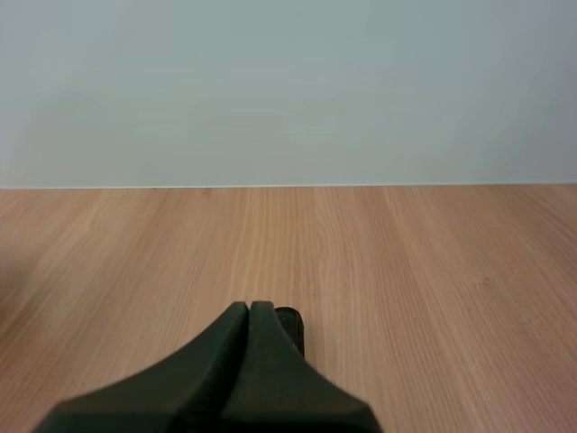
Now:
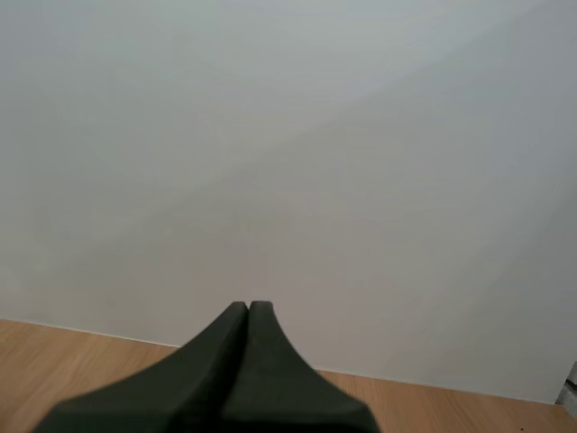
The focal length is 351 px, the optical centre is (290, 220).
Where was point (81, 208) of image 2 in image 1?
[29, 22]
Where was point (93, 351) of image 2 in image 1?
[108, 202]
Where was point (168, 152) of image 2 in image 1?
out of view
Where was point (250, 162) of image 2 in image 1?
out of view
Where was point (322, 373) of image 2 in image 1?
[365, 189]
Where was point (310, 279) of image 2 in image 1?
[336, 68]
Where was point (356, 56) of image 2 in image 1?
out of view
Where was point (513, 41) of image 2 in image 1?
out of view
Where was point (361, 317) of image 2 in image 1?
[407, 111]
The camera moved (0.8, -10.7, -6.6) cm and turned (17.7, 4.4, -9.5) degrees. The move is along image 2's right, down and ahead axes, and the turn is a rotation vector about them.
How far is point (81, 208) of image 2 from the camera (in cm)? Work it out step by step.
Same point in image 1: (29, 22)
Lens distortion: small
With the camera's turn undone = (29, 22) rotated by (-17.7, -4.4, 9.5) degrees = (49, 103)
Disparity in y = 103 - 208 = -105 px
Pixels from centre = 103 - 220 = -117 px
Depth = (focal length * move down - pixels from centre * move ahead) / disparity = (351 * (-10.7) - (-117) * (-6.6)) / (-105) = (-3755.7 - 772.2) / (-105) = -4527.9 / (-105) = 43.1 cm
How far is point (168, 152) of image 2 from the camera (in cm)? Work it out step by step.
Same point in image 1: out of view, so can't triangulate
Estimated depth: about 39.7 cm
